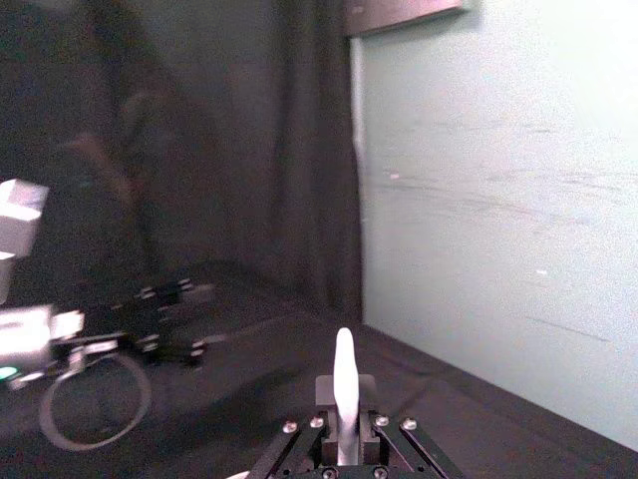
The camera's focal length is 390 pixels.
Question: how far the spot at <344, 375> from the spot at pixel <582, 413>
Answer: About 747 millimetres

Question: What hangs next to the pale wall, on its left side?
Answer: a dark curtain

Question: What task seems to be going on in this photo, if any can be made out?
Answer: no clear task visible

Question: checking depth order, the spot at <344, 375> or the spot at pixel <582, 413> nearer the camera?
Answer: The spot at <344, 375>

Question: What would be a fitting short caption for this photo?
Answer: Robot gripper's view of a black-draped workspace

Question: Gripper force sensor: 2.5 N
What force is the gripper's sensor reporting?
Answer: The gripper force sensor reads 2.5 N.

